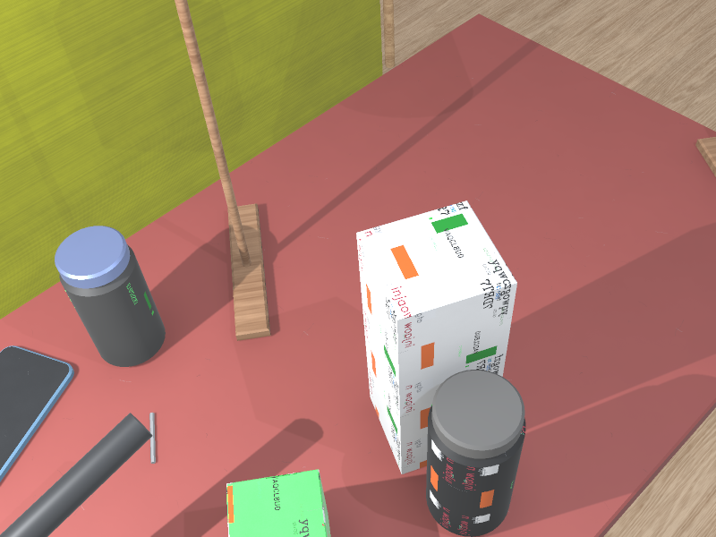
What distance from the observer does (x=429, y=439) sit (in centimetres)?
52.5

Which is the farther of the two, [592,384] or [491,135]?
[491,135]

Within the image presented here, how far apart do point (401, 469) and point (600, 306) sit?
0.24 m

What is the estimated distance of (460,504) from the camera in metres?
0.55

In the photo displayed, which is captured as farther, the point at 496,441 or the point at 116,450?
the point at 116,450

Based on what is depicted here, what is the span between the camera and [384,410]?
0.62 metres

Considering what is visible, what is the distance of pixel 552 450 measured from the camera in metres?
0.63

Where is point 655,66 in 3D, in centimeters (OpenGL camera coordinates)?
(81.8, 55.5, -220.5)

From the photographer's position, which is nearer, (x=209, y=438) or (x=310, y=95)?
(x=209, y=438)

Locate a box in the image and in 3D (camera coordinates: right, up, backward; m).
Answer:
[430,316], at (0.043, -0.029, -0.477)

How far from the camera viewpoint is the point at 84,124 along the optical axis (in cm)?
93.3

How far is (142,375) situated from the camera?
2.295 ft

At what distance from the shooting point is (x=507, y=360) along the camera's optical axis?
68.9cm

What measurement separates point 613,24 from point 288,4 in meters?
1.58

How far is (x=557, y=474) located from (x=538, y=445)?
0.091 ft

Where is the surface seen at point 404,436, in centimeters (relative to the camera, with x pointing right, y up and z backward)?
(3.3, -12.1, -58.0)

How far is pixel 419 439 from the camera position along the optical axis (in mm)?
592

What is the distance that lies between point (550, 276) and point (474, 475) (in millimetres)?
287
